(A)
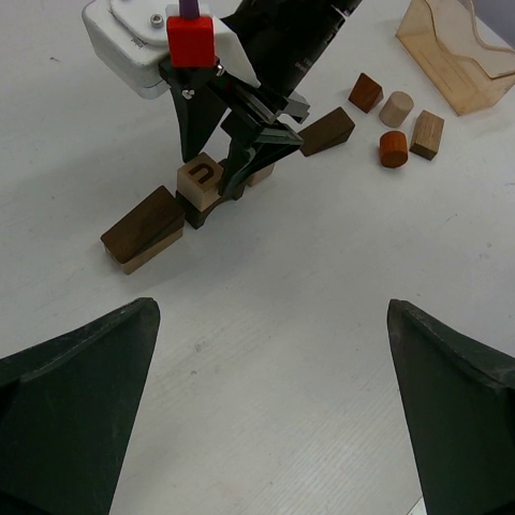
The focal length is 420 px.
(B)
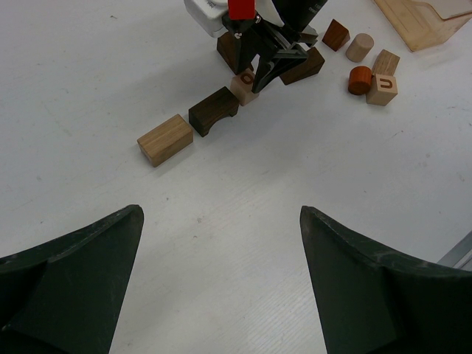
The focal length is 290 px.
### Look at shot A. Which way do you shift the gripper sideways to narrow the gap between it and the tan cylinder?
Right

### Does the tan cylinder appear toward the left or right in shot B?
Right

